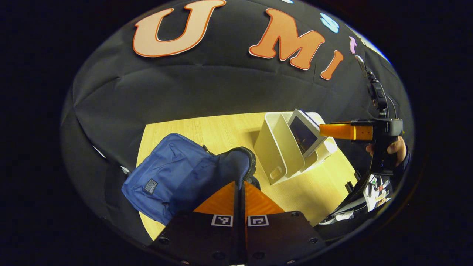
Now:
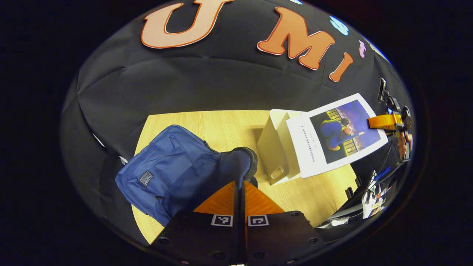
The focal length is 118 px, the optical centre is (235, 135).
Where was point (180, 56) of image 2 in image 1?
[174, 64]
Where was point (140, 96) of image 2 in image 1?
[137, 105]
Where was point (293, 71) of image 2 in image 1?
[285, 73]
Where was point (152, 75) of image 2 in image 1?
[147, 84]
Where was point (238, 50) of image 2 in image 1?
[230, 56]
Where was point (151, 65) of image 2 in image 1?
[145, 74]
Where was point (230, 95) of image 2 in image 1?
[225, 100]
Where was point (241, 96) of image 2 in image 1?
[236, 100]
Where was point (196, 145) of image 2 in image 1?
[196, 150]
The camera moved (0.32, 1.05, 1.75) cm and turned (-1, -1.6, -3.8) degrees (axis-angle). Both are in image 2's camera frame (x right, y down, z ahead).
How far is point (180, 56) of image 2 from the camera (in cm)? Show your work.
Match in image 1: (174, 64)
Lens distortion: too large to triangulate
Depth by eye ≈ 30.4 cm
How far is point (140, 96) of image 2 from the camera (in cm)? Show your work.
Match in image 1: (137, 105)
Lens distortion: too large to triangulate
Depth by eye ≈ 39.8 cm
